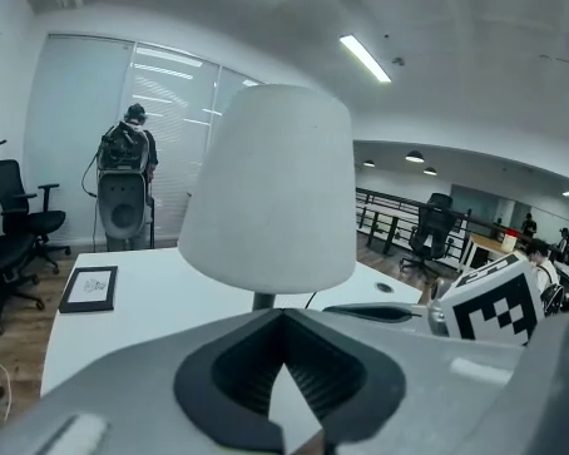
**When you look at this picture and think about how far things are from the camera, which would you say is nearer, the surface at (x=417, y=183) or the shade at (x=266, y=193)? Tell me briefly.**
That would be the shade at (x=266, y=193).

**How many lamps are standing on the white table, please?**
There is one lamp on the white table.

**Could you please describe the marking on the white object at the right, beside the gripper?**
It has a black and white square pattern, like a printed marker code.

**is the surface at (x=443, y=157) closer than 2 m to the camera
Write 1 for yes and 0 for no.**
0

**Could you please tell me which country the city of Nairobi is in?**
Nairobi is in Kenya.

**Now find how far the shade at (x=266, y=193) is from the surface at (x=431, y=85). (in m) Round it. Tell me briefly.**
Estimated: 4.1 m.

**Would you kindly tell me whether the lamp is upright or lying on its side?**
The lamp is standing upright.

